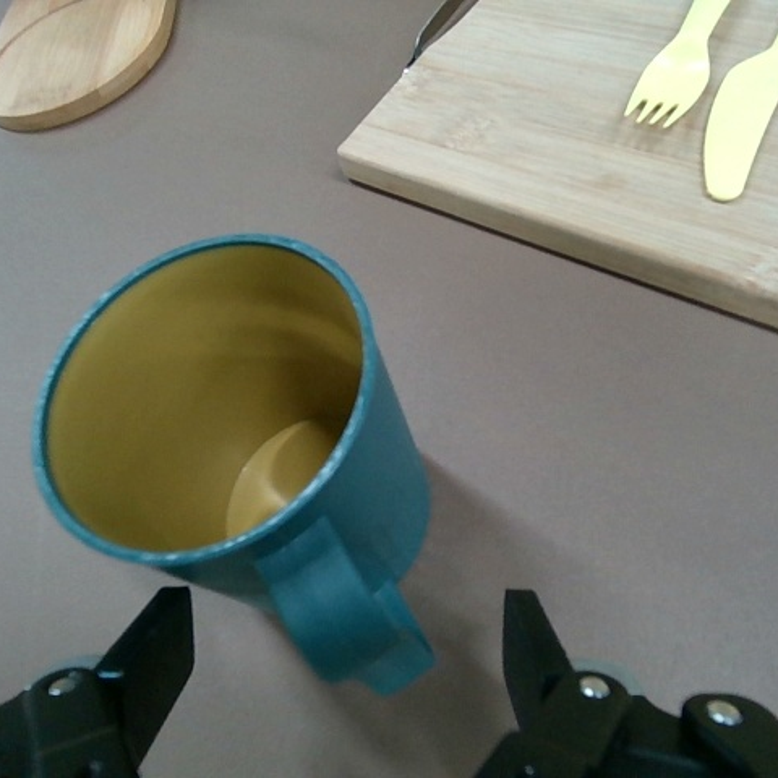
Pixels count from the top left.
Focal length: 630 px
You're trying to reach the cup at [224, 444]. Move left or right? Left.
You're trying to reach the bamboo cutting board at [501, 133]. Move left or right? Right.
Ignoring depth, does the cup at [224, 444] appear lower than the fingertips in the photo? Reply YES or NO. NO.
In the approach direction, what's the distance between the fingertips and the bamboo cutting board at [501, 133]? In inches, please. 4.7 in.
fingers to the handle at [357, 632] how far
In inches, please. 1.7 in.
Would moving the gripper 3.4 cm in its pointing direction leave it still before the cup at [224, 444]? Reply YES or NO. YES.
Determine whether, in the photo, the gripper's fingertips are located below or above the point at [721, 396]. Below.
